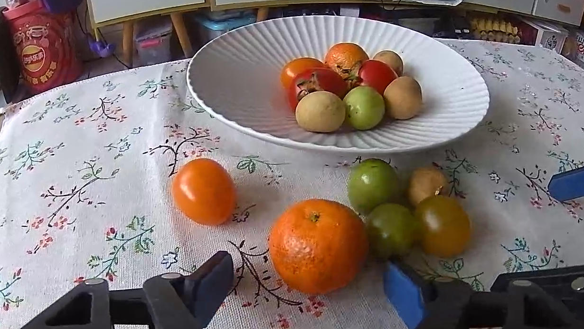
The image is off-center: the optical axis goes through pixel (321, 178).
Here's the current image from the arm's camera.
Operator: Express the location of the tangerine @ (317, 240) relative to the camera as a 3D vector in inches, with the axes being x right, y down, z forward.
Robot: (0.1, 0.9, 5.2)
